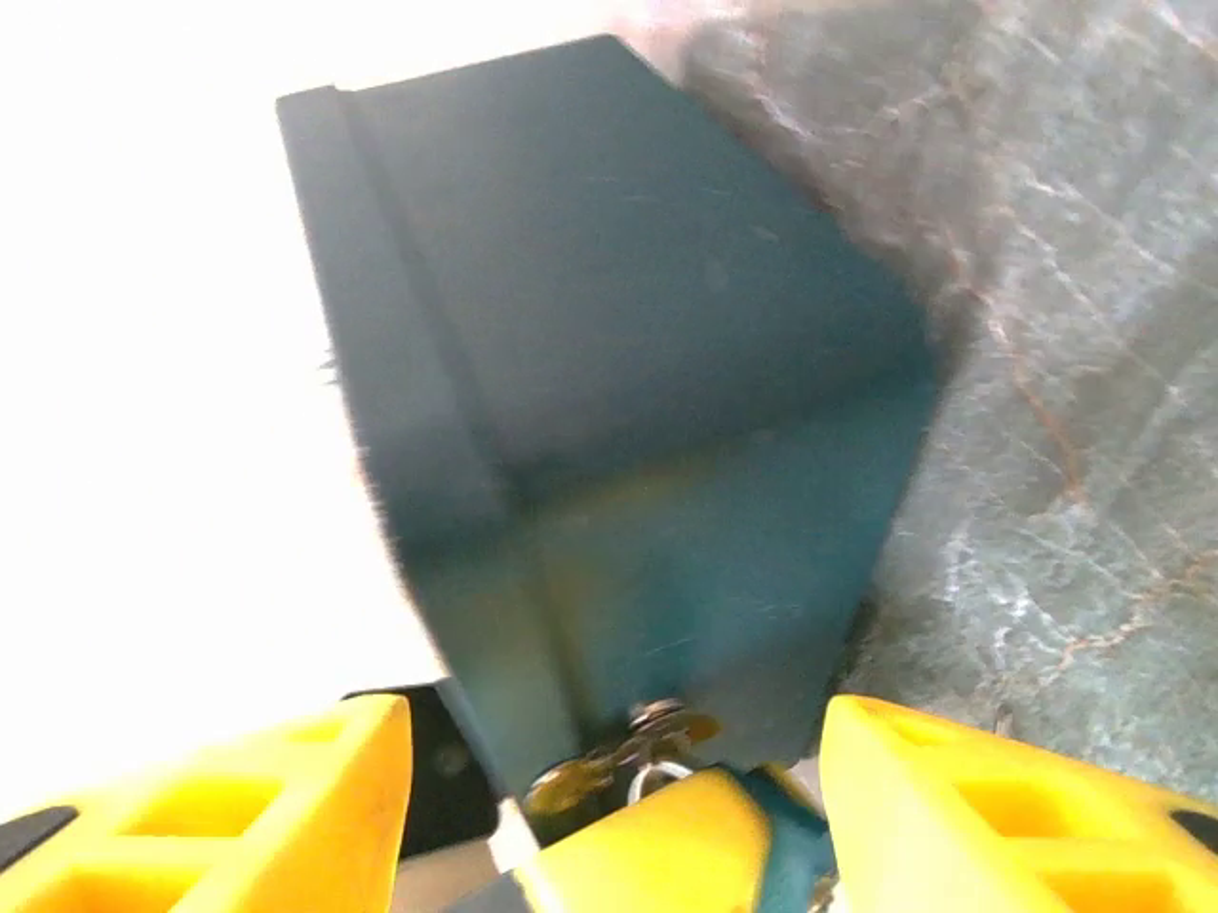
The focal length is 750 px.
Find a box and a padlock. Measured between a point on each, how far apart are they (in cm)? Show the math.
Box: pixel (628, 381), depth ≈ 8.8 cm
Padlock: pixel (786, 815), depth ≈ 12.1 cm
Offset across the image ≈ 7.3 cm
Depth offset = 12.1 - 8.8 = 3.3 cm
Total distance = sqrt(offset across the image^2 + depth offset^2) = sqrt(7.3^2 + 3.3^2) = 8.0 cm
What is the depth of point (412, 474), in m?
0.081
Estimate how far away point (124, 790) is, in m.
0.068
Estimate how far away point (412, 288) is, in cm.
10.1
